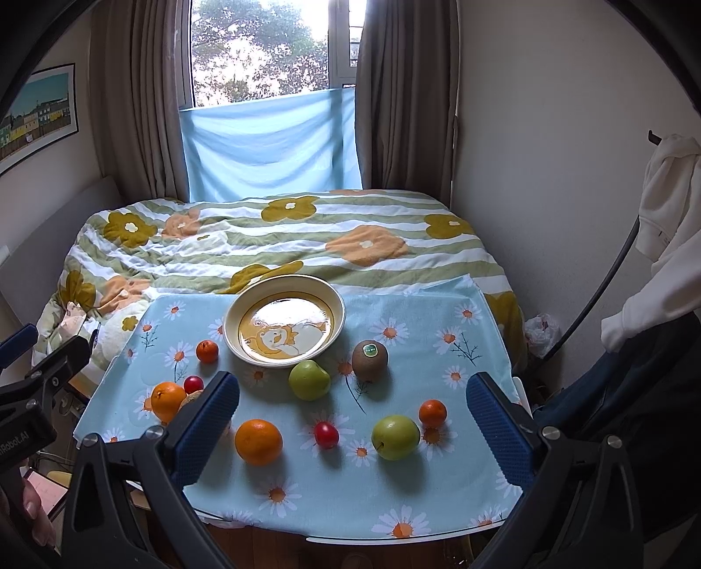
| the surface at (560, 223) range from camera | 0.656 m |
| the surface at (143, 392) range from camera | 0.327 m |
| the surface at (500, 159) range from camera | 0.915 m |
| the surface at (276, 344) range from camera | 0.407 m |
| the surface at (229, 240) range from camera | 1.013 m |
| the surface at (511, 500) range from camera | 0.214 m |
